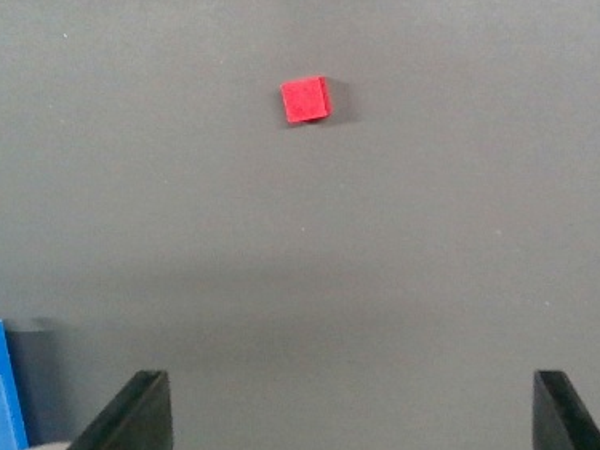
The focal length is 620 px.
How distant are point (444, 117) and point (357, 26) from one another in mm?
119

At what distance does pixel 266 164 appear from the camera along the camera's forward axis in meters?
0.615

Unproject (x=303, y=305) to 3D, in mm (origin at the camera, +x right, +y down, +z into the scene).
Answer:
(5, 80, 639)

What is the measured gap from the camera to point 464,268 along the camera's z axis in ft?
1.980

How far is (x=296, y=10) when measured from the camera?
57.8 centimetres

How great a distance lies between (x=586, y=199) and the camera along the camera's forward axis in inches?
22.38

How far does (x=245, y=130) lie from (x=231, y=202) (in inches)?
2.89

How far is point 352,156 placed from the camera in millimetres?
600

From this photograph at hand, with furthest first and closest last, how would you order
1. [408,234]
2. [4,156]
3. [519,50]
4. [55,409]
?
[55,409] → [4,156] → [408,234] → [519,50]

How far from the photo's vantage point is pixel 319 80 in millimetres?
563

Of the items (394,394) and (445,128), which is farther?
(394,394)

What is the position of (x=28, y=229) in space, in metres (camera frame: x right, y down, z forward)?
(-0.274, 0.003, 0.670)

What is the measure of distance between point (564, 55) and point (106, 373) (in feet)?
1.849

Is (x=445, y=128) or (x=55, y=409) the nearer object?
(x=445, y=128)

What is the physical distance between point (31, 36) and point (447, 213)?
44.1 cm

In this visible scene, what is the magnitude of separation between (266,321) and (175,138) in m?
0.204

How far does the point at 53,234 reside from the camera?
66.7 centimetres

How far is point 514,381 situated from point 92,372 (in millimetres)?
438

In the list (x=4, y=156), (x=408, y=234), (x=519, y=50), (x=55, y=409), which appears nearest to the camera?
(x=519, y=50)

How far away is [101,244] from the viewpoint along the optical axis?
66.0 cm

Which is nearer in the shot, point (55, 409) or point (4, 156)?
point (4, 156)

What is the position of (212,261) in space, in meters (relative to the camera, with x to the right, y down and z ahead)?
(-0.086, 0.036, 0.645)

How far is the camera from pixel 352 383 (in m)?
0.647
